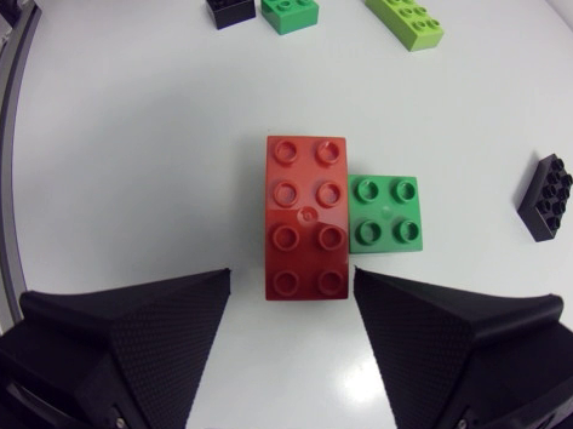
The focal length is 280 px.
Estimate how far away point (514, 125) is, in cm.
16.4
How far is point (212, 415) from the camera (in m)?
0.12
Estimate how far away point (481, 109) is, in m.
0.16
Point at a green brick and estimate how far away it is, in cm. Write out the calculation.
Pixel: (388, 211)
Edge pixels: (384, 176), (386, 253)
Size in pixels = sqrt((386 - 384)**2 + (253 - 176)**2) = 77 px
Physical size ~ 3.0 cm
Depth = focal length * physical size / size in pixels = 280 * 3.0 / 77 = 10.9 cm
